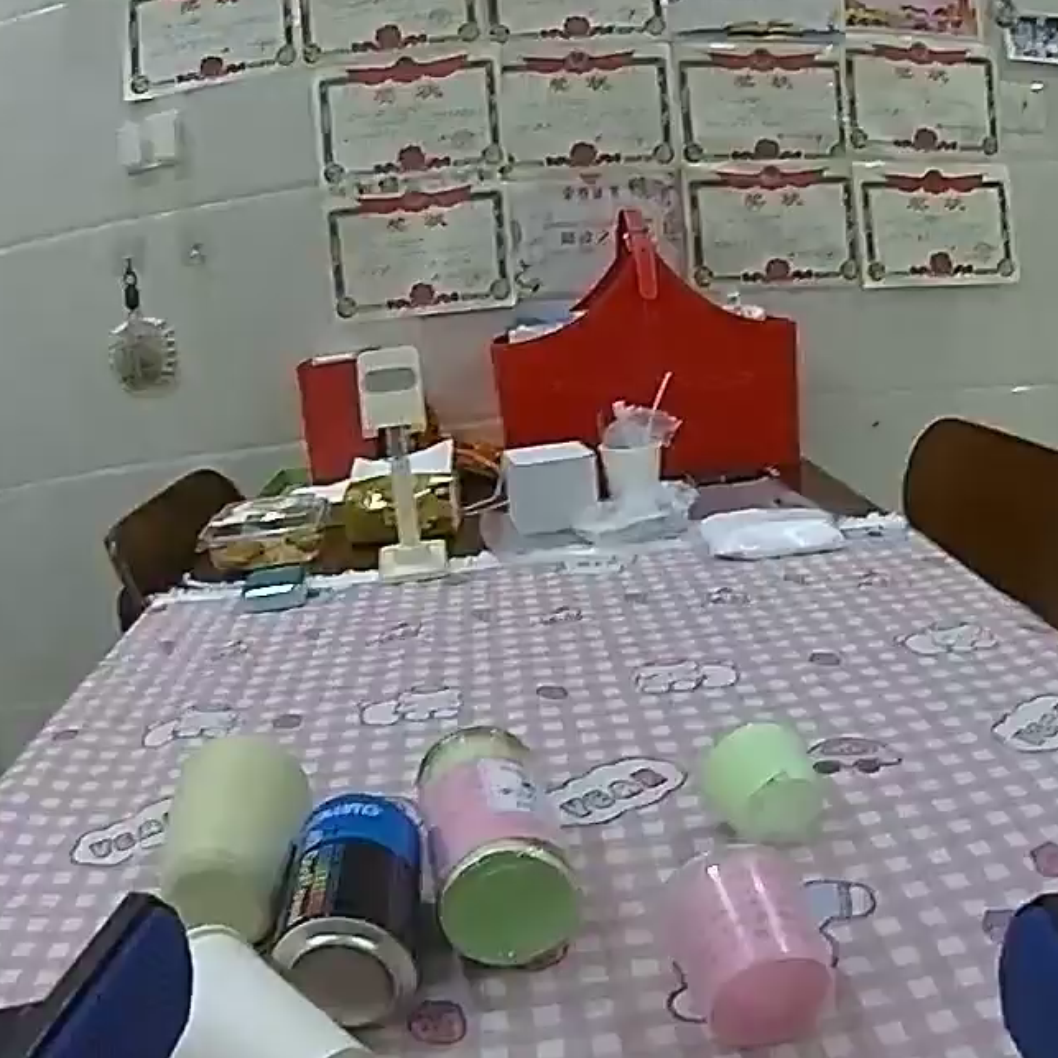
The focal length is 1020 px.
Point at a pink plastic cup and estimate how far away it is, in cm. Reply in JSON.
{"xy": [756, 961], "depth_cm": 38.0}
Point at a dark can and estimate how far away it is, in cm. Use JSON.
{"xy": [352, 881], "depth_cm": 43.3}
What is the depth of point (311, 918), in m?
0.406
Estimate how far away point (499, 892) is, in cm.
44.9
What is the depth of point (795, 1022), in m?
0.394
